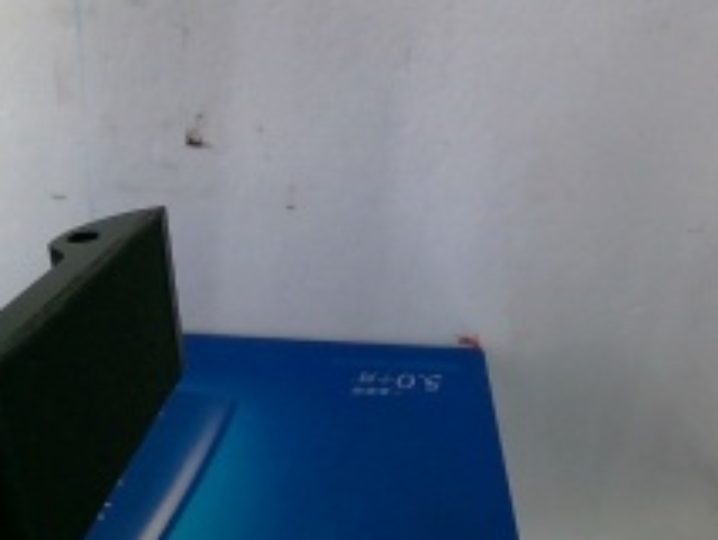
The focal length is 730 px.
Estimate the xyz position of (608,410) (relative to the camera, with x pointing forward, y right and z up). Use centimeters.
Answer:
(31.4, 10.9, -6.1)

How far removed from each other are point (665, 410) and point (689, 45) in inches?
6.14

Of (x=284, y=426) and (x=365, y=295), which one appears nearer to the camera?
(x=284, y=426)

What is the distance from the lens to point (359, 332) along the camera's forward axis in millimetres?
305

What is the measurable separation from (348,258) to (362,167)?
0.124 feet

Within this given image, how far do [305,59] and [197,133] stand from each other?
1.94 inches

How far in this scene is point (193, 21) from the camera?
0.853 ft

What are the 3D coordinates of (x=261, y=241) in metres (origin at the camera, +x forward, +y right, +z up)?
(0.292, -0.037, 0.012)

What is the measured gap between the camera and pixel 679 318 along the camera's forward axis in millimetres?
295

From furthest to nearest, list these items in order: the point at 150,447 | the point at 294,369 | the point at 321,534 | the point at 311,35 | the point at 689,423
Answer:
the point at 689,423, the point at 294,369, the point at 311,35, the point at 150,447, the point at 321,534

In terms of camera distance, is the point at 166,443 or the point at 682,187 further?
the point at 682,187

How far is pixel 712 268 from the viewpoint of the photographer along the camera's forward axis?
0.286m

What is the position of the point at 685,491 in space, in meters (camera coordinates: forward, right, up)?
(0.329, 0.151, -0.102)

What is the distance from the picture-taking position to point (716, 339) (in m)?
0.298

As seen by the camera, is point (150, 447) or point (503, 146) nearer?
point (150, 447)

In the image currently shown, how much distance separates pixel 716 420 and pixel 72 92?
0.295 metres

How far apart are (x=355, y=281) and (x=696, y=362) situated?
149mm

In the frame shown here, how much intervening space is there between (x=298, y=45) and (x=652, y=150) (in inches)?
5.44

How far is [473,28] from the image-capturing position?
25.5cm

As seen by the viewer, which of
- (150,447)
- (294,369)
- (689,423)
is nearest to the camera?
(150,447)

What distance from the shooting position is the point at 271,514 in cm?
21.3

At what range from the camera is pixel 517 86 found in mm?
262

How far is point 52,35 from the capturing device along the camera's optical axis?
265 mm
